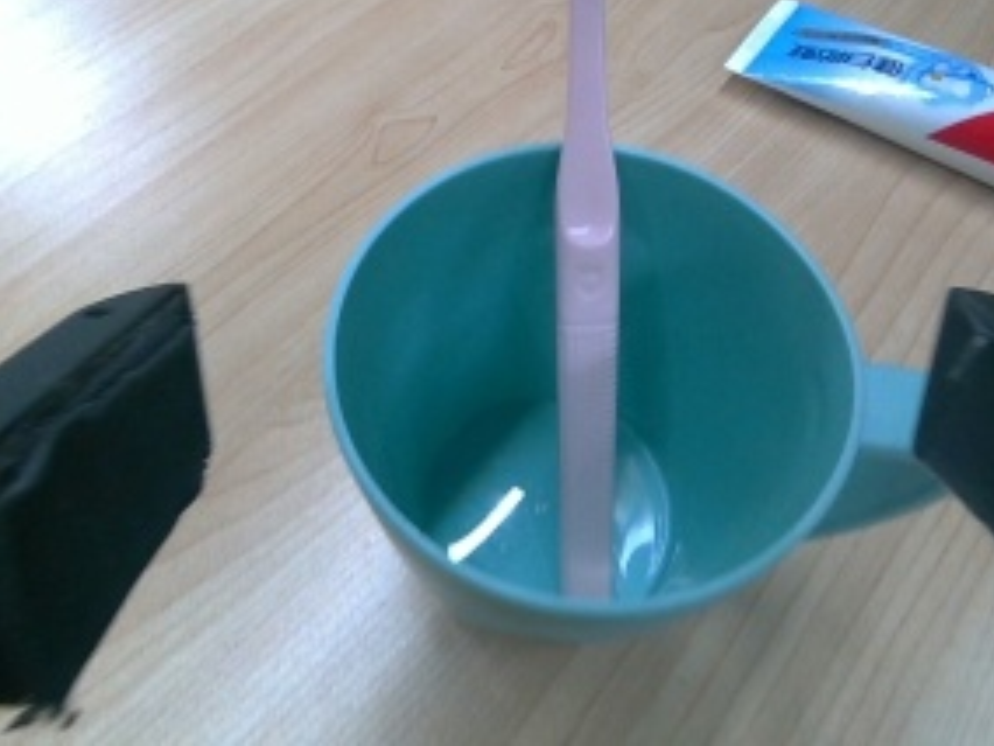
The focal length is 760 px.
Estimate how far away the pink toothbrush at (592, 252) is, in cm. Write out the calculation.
Real size ≈ 1.1 cm
Edge pixels: (558, 252), (617, 252)
Apparent size = 617 − 558 = 59 px
Depth = focal length × real size ÷ apparent size = 760 × 1.1 ÷ 59 = 14.2 cm
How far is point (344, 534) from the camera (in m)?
0.207
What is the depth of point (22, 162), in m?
0.265
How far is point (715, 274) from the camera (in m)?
0.157
